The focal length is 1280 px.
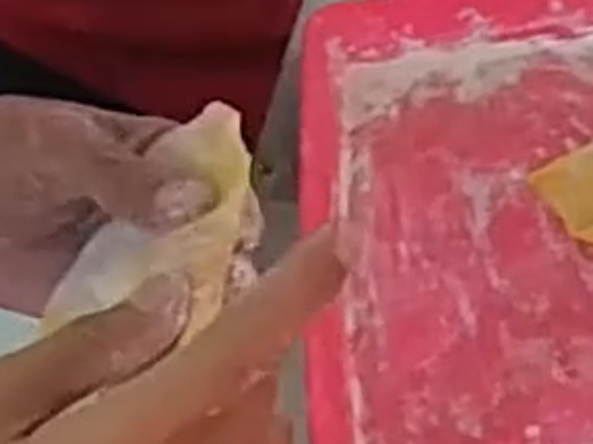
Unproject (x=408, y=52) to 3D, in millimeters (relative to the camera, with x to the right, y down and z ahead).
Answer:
(71, -108, 817)

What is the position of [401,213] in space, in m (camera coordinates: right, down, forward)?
(0.062, -0.005, 0.753)

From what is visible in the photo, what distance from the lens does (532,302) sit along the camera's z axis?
711mm

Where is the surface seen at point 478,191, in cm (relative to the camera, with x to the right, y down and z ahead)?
(10.7, -1.8, 75.6)

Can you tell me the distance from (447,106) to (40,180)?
38.9 cm

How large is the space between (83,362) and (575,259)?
1.321 ft

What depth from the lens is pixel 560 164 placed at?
2.467 ft

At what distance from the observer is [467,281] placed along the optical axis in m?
0.724

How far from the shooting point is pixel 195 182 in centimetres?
42.9

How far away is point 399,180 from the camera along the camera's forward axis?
2.519 ft

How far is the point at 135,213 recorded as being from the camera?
0.440 metres

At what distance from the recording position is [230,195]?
1.385ft

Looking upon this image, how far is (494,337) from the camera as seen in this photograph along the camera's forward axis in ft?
2.307

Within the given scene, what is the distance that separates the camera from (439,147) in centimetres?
78.4
